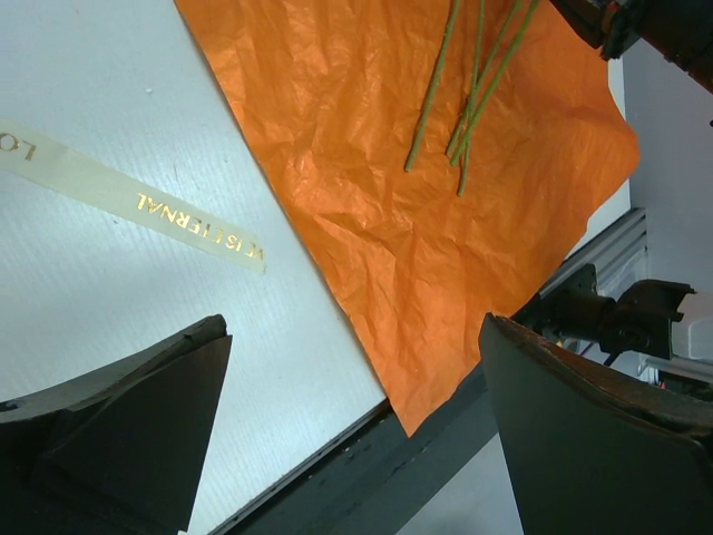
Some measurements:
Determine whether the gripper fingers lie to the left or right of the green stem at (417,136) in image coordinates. left
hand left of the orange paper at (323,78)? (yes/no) no
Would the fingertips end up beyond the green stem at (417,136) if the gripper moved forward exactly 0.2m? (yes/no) no
